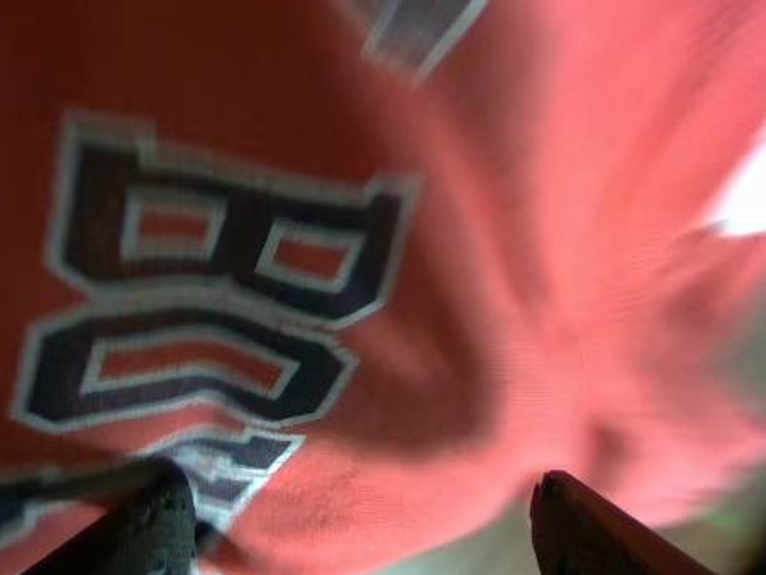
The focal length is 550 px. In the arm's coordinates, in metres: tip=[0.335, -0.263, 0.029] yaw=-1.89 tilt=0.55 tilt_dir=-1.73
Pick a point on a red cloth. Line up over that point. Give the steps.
Red cloth: at (573, 129)
Spot straight below the gripper: (283, 410)
Error right in the picture ≈ 0.080 m
Error up in the picture ≈ 0.057 m
Picture right, in the arm's axes = (cos(yaw), sin(yaw)) = (cos(-1.89), sin(-1.89)) = (-0.314, -0.949)
Picture up, in the arm's axes = (-sin(yaw), cos(yaw)) = (0.949, -0.314)
Move = error right * picture right + error up * picture up = 0.080 * (-0.314, -0.949) + 0.057 * (0.949, -0.314) = (0.029, -0.094) m
New position = tip + move = (0.335, -0.263) + (0.029, -0.094) = (0.364, -0.357) m
Distance to move = sqrt(0.029^2 + (-0.094)^2) = 0.098 m
Lined up to begin with (within 0.02 m)? 0.098 >= 0.02, so no
